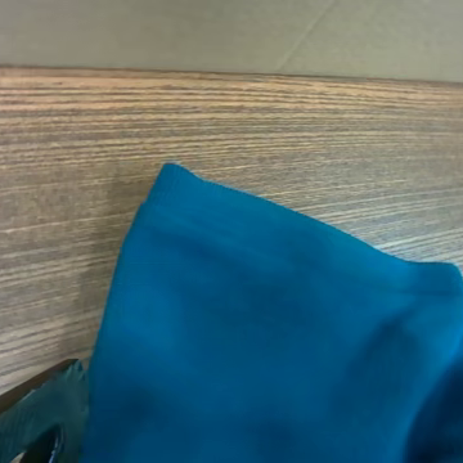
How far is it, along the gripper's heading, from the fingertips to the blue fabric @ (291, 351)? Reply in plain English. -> 6.3cm along the approach axis.
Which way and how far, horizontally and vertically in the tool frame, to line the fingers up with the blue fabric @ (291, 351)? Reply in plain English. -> Go 0.3cm to the right and 4.9cm down.
